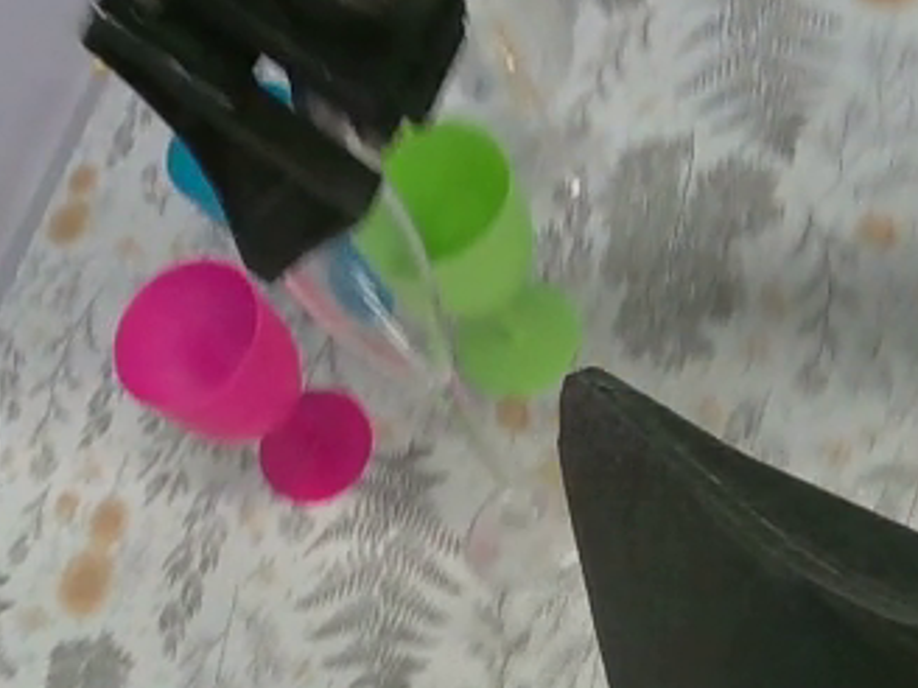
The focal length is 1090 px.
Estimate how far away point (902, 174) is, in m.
0.601
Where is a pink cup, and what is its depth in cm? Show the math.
Location: (208, 356)
Opposite edges: (142, 288), (279, 424)
Apparent size = sqrt((279 - 142)^2 + (424 - 288)^2) = 193 px
Real size ≈ 10.1 cm
Depth = focal length * real size / apparent size = 1090 * 10.1 / 193 = 57.0 cm
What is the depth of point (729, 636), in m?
0.094
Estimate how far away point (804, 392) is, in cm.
56.6
